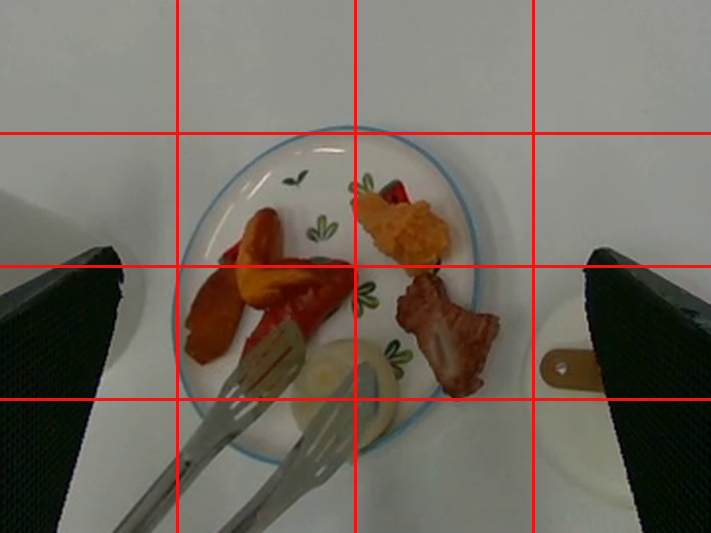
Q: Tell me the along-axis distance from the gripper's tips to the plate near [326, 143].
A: roughly 0.25 m
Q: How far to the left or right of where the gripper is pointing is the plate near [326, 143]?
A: left 0.02 m
